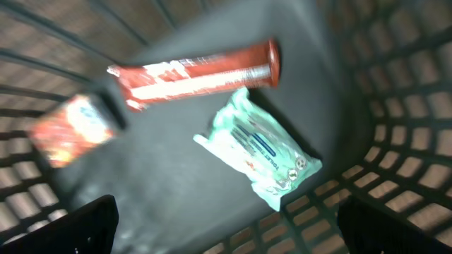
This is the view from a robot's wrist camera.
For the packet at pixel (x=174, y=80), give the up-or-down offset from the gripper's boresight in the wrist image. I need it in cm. 0.9 up
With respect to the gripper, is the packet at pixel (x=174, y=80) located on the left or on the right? left
